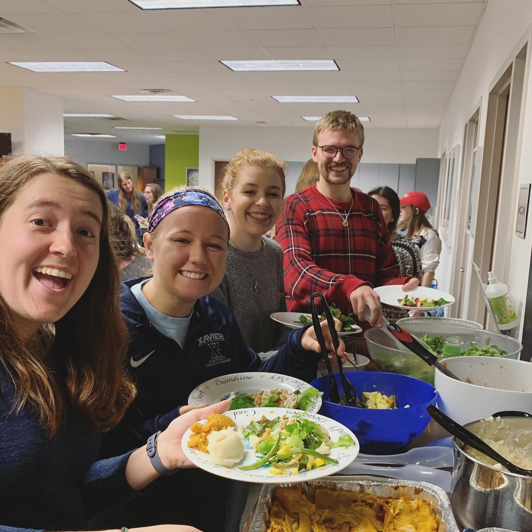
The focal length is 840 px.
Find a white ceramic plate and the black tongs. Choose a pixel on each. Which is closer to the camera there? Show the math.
White ceramic plate: at (252, 457), depth: about 135.7 cm
Black tongs: at (325, 353), depth: about 166.9 cm
Compare the depths: 135.7 < 166.9
Closer to the camera: white ceramic plate
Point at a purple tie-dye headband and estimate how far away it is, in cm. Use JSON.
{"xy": [182, 202], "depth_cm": 172.4}
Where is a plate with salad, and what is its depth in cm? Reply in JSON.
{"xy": [270, 446], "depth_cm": 135.9}
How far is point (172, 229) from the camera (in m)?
1.730
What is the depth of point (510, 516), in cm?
126.3
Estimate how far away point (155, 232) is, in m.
1.779
